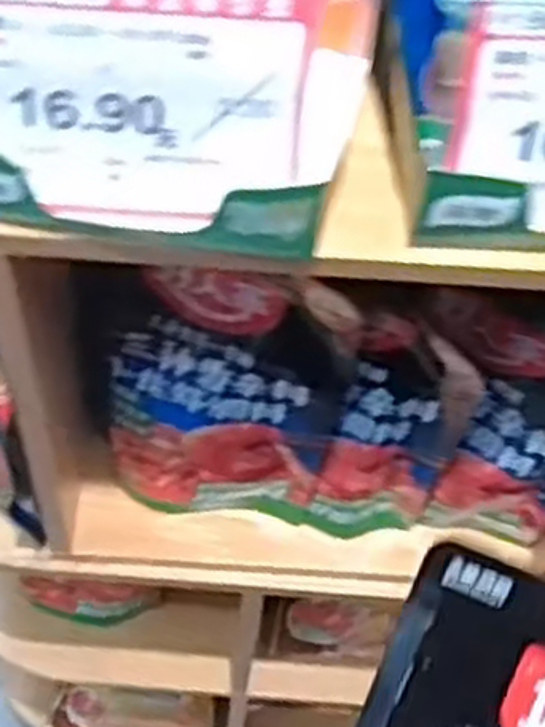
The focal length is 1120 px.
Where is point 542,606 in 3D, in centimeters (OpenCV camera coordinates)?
(10.3, 9.3, 43.1)

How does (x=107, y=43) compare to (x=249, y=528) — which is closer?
(x=107, y=43)

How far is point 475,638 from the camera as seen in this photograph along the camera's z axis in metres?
0.443

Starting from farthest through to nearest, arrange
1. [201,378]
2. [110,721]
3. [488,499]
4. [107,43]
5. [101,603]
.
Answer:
[110,721], [101,603], [488,499], [201,378], [107,43]

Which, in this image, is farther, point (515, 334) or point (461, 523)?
point (461, 523)

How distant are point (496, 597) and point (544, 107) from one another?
0.193 m

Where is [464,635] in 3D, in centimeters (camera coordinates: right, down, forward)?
(7.6, 10.7, 44.5)

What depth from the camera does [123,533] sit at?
820 mm

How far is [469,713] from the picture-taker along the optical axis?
0.443 m

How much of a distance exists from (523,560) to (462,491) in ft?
0.243

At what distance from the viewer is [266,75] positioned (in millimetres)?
445

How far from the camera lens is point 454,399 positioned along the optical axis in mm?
683

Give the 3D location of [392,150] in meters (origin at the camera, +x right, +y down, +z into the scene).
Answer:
(0.054, -0.096, 0.512)

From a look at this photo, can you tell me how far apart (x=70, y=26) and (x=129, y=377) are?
0.328 m

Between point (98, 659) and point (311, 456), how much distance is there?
47.9cm

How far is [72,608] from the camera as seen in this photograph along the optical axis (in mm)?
1068

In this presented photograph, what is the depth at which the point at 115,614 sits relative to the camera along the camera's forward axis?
3.537ft

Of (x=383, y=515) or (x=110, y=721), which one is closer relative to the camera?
(x=383, y=515)

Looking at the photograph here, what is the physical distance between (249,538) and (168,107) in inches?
17.09

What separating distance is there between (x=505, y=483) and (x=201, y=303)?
0.243m

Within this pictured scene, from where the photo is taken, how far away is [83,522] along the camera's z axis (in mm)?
816

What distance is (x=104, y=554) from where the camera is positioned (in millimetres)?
819

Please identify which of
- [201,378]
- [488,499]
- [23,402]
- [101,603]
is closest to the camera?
[23,402]
